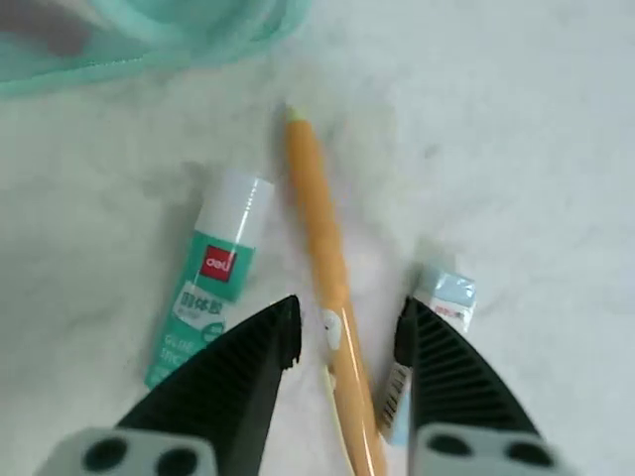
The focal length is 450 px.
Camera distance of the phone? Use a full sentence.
I can't answer that: there isn't a phone in the photo.
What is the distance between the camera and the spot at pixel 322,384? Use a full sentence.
The spot at pixel 322,384 appears at a camera distance of 16.1 cm.
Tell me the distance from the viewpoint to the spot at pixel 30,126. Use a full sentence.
The camera sees the spot at pixel 30,126 at a depth of 14.0 cm.
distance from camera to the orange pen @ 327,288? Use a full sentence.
The camera is separated from the orange pen @ 327,288 by 15.3 cm.
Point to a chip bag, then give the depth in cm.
I don't see any chip bag in this image.
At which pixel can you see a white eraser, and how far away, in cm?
452,292, 15.8 cm
